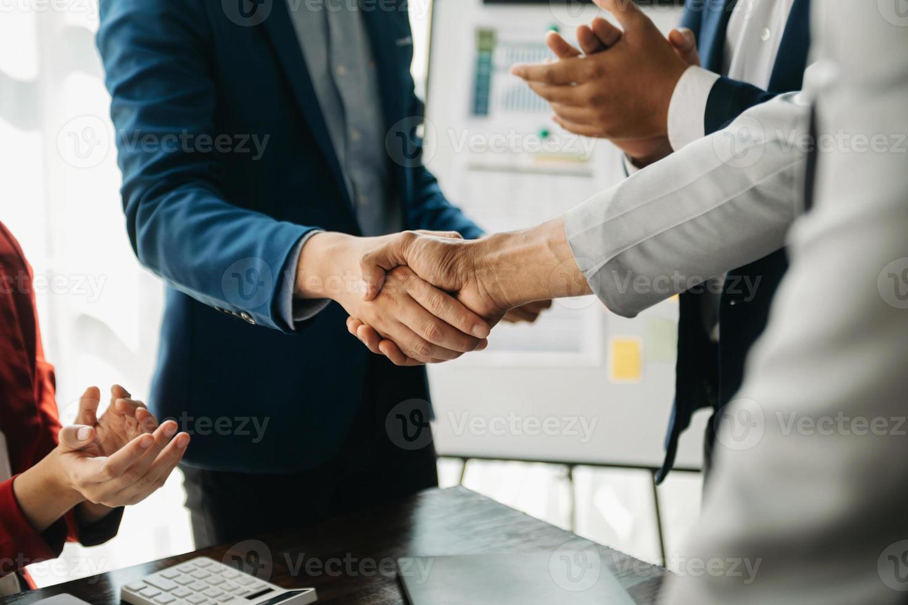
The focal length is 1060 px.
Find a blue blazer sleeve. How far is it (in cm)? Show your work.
Pixel: (731, 102)
Edge pixels: (703, 119), (757, 86)
Size in pixels = √((757 − 703)² + (119 − 86)²) = 63 px
True size ≈ 6.9 cm
Distance = focal length × true size ÷ size in pixels = 1060 × 6.9 ÷ 63 = 116.1 cm
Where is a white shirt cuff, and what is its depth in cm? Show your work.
Pixel: (292, 302)
Edge pixels: (295, 329), (303, 235)
Size in pixels = √((303 − 295)² + (329 − 235)²) = 94 px
True size ≈ 10.4 cm
Distance = focal length × true size ÷ size in pixels = 1060 × 10.4 ÷ 94 = 117.3 cm
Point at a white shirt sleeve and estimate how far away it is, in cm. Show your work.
Pixel: (696, 211)
Edge pixels: (586, 279), (808, 123)
Size in pixels = √((808 − 586)² + (279 − 123)²) = 271 px
True size ≈ 27.3 cm
Distance = focal length × true size ÷ size in pixels = 1060 × 27.3 ÷ 271 = 106.8 cm
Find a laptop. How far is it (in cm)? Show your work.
Pixel: (512, 579)
Edge pixels: (398, 574), (619, 583)
Size in pixels = √((619 − 398)² + (583 − 574)²) = 221 px
True size ≈ 20.0 cm
Distance = focal length × true size ÷ size in pixels = 1060 × 20.0 ÷ 221 = 95.9 cm
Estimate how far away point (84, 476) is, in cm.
102.2
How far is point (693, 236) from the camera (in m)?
1.068
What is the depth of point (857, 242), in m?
0.597
